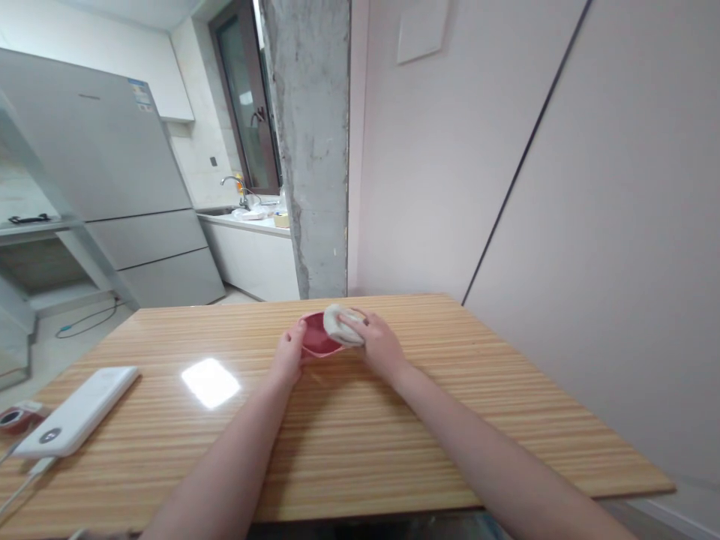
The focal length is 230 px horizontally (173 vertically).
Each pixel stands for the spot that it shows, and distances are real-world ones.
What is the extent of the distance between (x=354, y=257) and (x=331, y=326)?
1.654ft

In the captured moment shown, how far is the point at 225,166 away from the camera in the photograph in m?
1.818

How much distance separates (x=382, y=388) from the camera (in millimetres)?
390

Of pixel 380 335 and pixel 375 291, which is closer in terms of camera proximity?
pixel 380 335

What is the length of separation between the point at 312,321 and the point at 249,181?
6.562 feet

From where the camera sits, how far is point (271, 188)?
75.73 inches

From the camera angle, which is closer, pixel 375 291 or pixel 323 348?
pixel 323 348

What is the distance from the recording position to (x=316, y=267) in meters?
0.898

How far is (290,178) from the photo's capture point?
728mm

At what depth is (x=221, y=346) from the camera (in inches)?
17.90

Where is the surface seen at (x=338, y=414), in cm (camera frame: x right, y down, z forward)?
(-3.4, 28.0, 34.4)

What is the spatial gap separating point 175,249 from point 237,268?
0.431 metres

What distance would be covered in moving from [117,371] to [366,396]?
44.4 cm

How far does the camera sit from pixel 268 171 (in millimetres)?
1860

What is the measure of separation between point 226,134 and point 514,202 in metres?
2.131

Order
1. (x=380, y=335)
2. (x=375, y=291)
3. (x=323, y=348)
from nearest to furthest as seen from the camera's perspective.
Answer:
(x=380, y=335) → (x=323, y=348) → (x=375, y=291)

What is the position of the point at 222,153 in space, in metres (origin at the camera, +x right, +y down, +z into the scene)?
(-1.153, -1.298, 1.753)

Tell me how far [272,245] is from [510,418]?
1264 millimetres

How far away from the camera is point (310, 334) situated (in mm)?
452

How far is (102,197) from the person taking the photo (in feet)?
3.023

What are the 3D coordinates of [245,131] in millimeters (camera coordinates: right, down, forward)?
(-954, -1537, 1771)

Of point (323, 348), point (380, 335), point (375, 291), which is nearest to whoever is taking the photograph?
point (380, 335)
